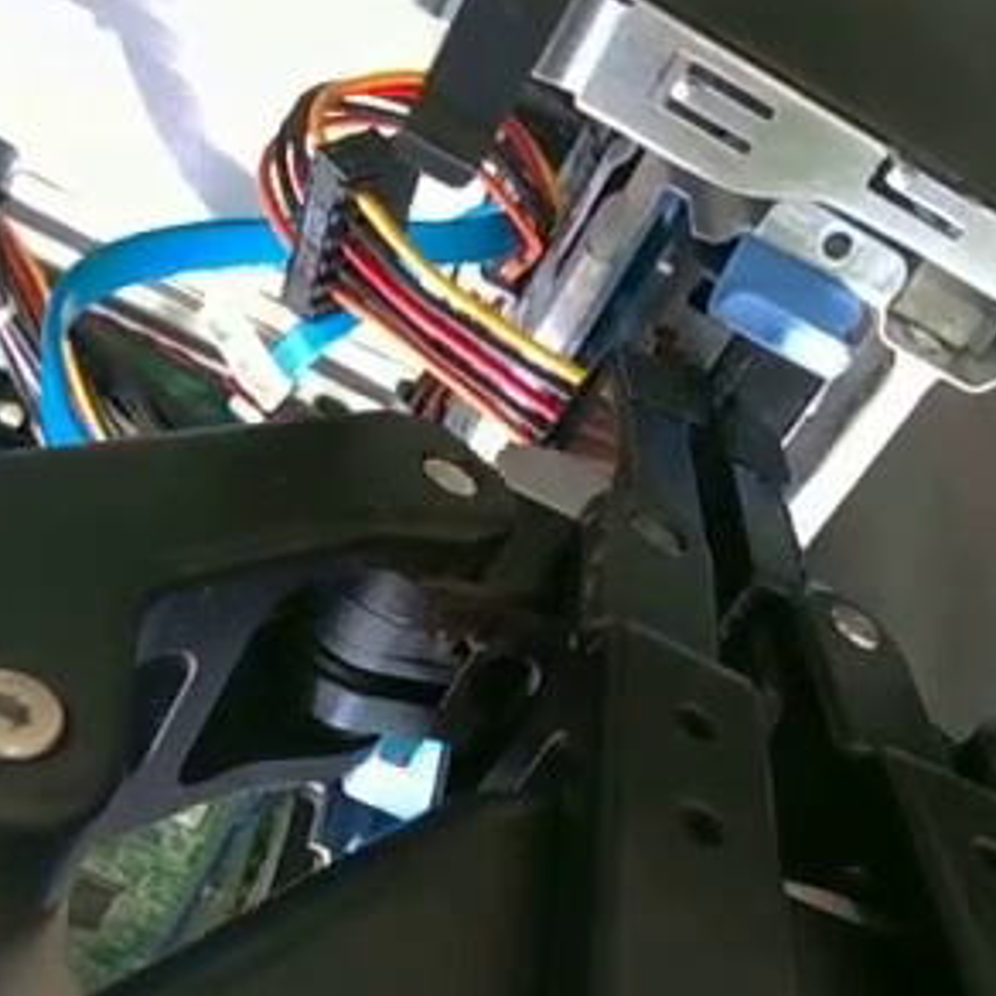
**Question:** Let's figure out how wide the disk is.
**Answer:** Side to side, the width of the disk is about 0.4 inches.

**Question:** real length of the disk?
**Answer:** The object referred to as the disk is roughly 0.7 inches long.

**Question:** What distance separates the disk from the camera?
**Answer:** The disk has a depth from the camera of 5.9 inches.

